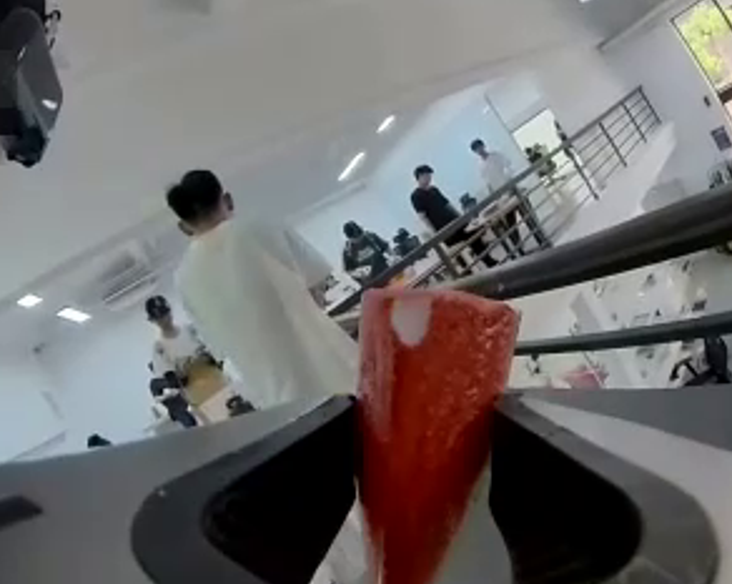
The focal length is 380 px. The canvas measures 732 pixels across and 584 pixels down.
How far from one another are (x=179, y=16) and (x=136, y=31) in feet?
0.809

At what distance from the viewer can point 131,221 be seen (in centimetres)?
182.4

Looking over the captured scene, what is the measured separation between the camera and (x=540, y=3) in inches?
118.65

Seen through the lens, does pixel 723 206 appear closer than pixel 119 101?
Yes

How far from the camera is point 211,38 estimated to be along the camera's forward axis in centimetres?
186.4

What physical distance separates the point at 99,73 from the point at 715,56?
585.9 centimetres

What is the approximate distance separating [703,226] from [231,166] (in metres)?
2.087

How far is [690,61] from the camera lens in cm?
297.8

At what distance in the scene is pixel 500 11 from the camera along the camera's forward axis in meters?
2.768

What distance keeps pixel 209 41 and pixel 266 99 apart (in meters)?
0.483

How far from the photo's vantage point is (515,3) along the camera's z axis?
285.8cm

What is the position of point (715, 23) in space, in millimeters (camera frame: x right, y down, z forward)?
(4017, -3003, 2587)

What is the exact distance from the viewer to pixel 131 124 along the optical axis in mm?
1760

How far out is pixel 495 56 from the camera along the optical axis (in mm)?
2734

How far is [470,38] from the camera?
2622 millimetres

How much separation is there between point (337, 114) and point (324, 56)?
0.405 meters

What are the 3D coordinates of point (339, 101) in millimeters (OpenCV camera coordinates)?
(-193, -1172, 2196)

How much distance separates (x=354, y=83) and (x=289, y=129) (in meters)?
0.556

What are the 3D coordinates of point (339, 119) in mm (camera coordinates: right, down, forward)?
(-186, -1048, 2194)
